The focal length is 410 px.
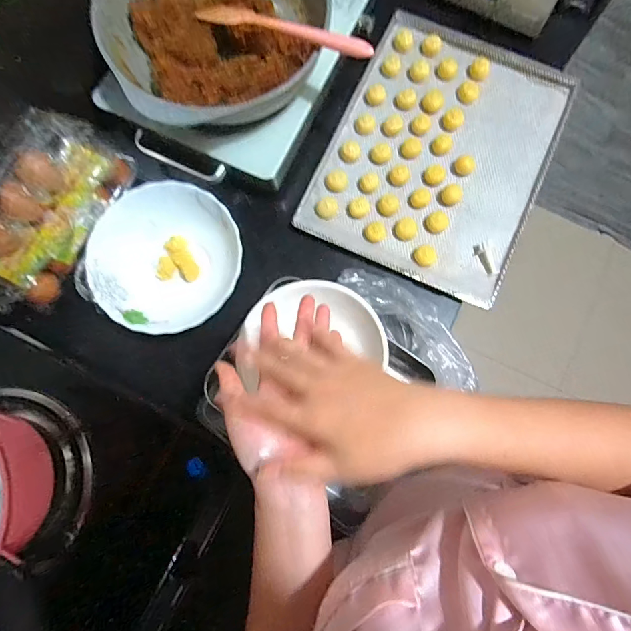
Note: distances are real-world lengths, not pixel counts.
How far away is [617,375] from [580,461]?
5.450 feet

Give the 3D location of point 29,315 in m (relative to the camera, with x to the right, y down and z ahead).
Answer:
(-0.362, 0.001, 0.556)

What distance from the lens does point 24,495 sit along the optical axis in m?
0.391

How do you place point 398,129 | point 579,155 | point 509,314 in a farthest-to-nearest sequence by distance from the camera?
point 509,314 > point 579,155 > point 398,129

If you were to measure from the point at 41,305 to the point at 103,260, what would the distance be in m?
0.097

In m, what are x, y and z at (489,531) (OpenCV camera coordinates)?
(0.112, 0.138, 0.250)

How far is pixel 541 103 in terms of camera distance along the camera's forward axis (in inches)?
23.78

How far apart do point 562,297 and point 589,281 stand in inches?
4.45

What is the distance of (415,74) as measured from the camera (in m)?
0.624

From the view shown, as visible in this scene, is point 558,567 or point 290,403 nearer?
point 558,567

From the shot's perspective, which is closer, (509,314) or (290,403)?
(290,403)

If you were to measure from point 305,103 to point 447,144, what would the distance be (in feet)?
0.708

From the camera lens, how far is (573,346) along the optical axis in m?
1.604

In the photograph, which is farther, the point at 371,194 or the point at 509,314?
the point at 509,314

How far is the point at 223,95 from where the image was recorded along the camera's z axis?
0.540 m

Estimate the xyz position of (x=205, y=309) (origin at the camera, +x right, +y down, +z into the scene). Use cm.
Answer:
(-13.9, -0.7, 54.9)

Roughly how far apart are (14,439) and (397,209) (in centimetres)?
51.7

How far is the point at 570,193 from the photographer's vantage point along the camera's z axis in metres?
1.429

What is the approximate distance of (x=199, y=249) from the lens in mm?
595

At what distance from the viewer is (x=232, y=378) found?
0.355m

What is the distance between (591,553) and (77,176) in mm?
658

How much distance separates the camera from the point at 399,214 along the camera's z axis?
0.596 meters

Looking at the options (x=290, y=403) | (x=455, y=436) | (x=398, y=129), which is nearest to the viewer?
(x=455, y=436)
